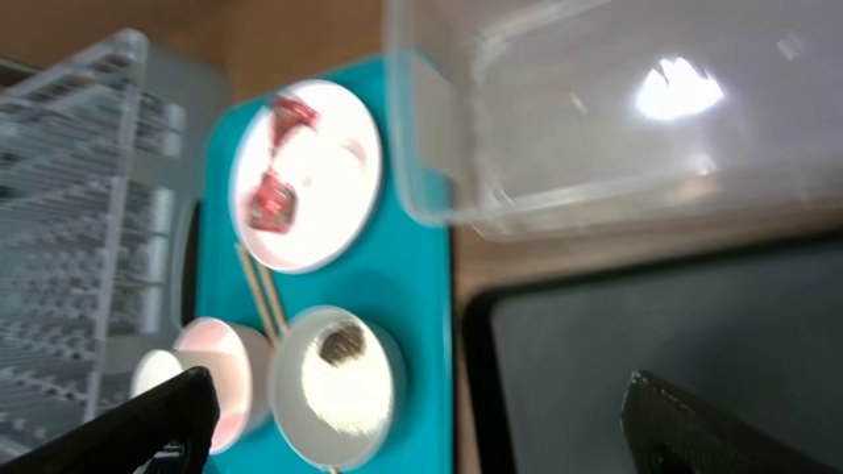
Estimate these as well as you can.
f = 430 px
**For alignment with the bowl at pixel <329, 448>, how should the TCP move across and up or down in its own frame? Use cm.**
7.2 cm left, then 22.6 cm down.

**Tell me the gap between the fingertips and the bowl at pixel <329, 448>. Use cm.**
29.0 cm.

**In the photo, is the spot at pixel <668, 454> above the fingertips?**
No.

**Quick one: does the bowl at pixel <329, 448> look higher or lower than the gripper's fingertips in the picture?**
Lower.

